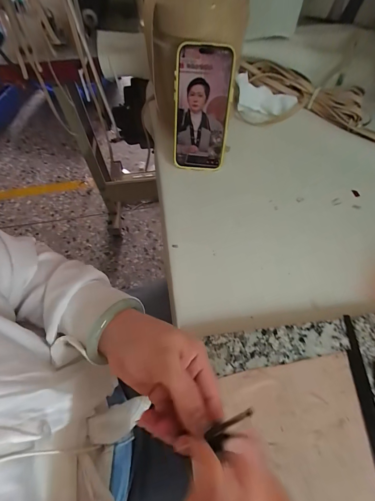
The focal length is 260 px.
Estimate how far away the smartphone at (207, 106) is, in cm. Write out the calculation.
Edge pixels: (204, 42), (203, 169)
Actual size parallel to the image plane: about 18.3 cm
Size in the image = sqrt((204 - 203)^2 + (169 - 42)^2) = 127 px
Depth = focal length * actual size / size in the image = 260 * 18.3 / 127 = 37.5 cm
